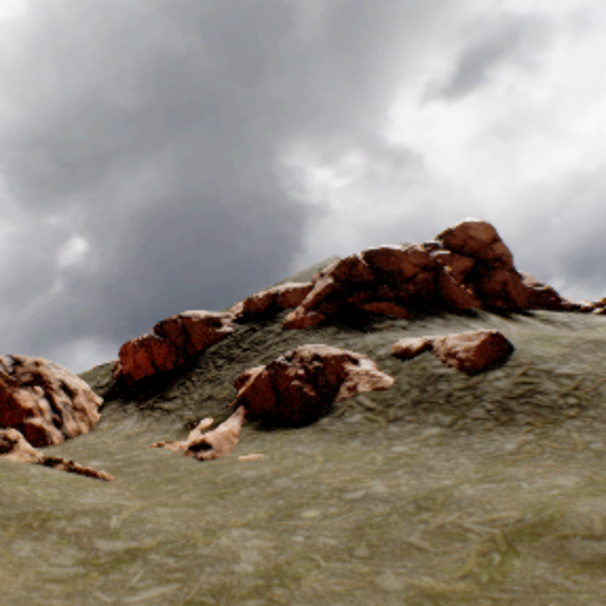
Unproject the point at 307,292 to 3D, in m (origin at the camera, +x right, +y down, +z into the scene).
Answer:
(-0.11, -0.55, 42.79)

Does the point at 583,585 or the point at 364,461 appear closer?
the point at 583,585

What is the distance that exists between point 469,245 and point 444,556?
37588 millimetres

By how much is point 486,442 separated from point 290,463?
22.6 ft

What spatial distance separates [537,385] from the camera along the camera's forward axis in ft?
92.0

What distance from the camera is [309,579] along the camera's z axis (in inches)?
604

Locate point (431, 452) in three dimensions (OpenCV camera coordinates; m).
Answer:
(4.16, 5.23, 24.49)

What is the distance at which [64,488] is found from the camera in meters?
21.3

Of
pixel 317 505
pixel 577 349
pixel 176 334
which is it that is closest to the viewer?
pixel 317 505

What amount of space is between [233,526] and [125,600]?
5199 millimetres

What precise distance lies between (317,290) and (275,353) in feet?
17.3

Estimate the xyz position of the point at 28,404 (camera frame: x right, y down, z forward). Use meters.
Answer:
(-14.68, 5.49, 33.87)

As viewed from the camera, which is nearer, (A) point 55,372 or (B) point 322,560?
(B) point 322,560

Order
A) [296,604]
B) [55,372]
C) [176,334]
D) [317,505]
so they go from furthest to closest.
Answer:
[176,334] → [55,372] → [317,505] → [296,604]

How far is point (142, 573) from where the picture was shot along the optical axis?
15.5 meters

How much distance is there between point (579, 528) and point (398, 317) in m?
22.4

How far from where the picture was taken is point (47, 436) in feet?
108

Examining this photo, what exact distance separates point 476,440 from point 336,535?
8907 millimetres

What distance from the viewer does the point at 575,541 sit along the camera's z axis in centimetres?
1615

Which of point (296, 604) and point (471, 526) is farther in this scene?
point (471, 526)

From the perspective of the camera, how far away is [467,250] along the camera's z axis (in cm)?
5173

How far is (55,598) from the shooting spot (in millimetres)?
13636

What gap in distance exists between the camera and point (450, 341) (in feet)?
106
